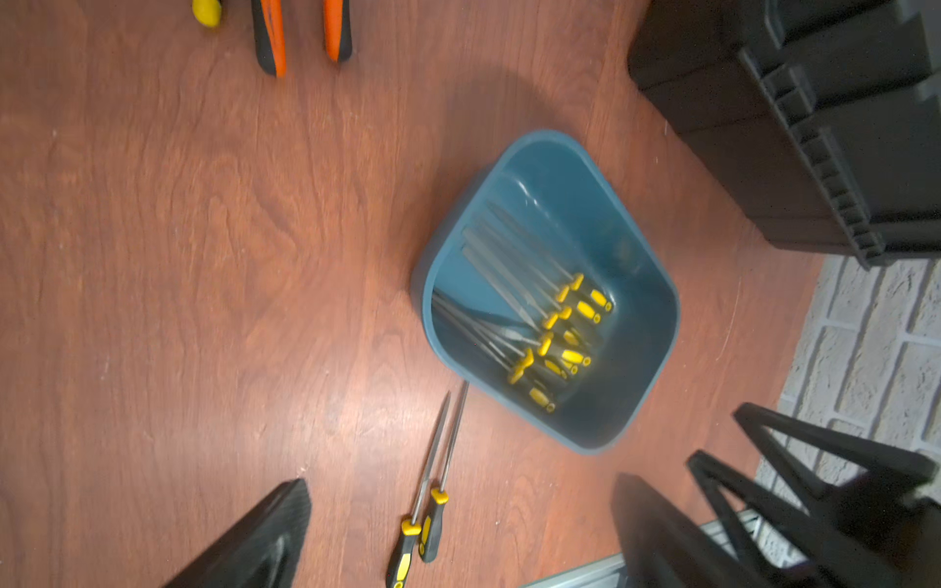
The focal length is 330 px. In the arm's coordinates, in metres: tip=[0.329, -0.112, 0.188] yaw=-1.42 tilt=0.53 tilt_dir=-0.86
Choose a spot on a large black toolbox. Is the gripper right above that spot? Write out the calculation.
Large black toolbox: pixel (795, 90)
Going straight down, the gripper lands at: (360, 327)
Error right in the image: about 0.299 m
Error up in the image: about 0.161 m
Image right, in the arm's axes = (cos(yaw), sin(yaw)) = (cos(-1.42), sin(-1.42)) = (0.150, -0.989)
Image up, in the arm's axes = (-sin(yaw), cos(yaw)) = (0.989, 0.150)
Move = error right * image right + error up * image up = 0.299 * (0.150, -0.989) + 0.161 * (0.989, 0.150) = (0.204, -0.272) m
Target = tip + move = (0.329, -0.112) + (0.204, -0.272) = (0.533, -0.384) m
Distance to move = sqrt(0.204^2 + (-0.272)^2) = 0.340 m
Lined up (within 0.02 m)? 0.340 >= 0.02, so no
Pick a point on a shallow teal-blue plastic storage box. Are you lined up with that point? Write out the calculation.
Shallow teal-blue plastic storage box: pixel (544, 180)
Going straight down, the gripper lands at: (360, 327)
Error right in the image: about 0.144 m
Error up in the image: about 0.104 m
Image right, in the arm's axes = (cos(yaw), sin(yaw)) = (cos(-1.42), sin(-1.42)) = (0.150, -0.989)
Image up, in the arm's axes = (-sin(yaw), cos(yaw)) = (0.989, 0.150)
Move = error right * image right + error up * image up = 0.144 * (0.150, -0.989) + 0.104 * (0.989, 0.150) = (0.124, -0.127) m
Target = tip + move = (0.329, -0.112) + (0.124, -0.127) = (0.453, -0.239) m
Distance to move = sqrt(0.124^2 + (-0.127)^2) = 0.177 m
Lined up (within 0.02 m)? 0.177 >= 0.02, so no
